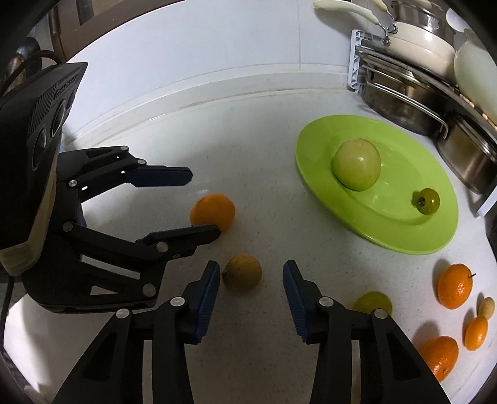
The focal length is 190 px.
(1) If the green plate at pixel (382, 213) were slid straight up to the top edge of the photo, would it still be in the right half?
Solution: yes
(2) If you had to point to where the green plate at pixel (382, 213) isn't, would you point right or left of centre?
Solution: left
